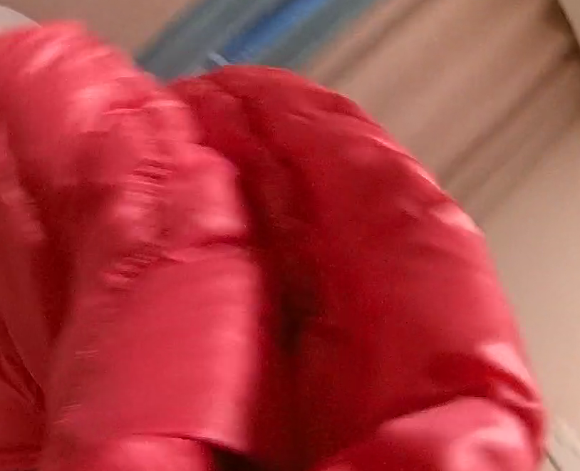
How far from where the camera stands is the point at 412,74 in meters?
1.467

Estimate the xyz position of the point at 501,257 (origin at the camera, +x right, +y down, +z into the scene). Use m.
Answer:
(0.843, 0.045, 1.602)

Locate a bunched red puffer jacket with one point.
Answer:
(214,336)

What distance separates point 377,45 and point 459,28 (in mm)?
385

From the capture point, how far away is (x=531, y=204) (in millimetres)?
1668

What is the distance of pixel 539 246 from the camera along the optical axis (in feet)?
4.946

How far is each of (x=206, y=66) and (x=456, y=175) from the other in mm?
1006

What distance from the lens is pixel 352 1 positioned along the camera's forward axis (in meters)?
1.315

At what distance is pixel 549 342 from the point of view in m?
1.220

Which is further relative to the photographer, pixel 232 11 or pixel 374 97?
pixel 374 97

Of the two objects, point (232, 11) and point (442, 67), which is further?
point (442, 67)

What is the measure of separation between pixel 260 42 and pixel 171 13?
0.288 meters

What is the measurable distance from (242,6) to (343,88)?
1.356 ft

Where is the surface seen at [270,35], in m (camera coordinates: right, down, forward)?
(-0.027, -0.644, 1.320)

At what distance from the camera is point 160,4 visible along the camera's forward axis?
1191 millimetres

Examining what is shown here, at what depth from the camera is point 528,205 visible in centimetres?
167.3

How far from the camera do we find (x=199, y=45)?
1251 mm

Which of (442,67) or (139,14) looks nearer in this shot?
(139,14)
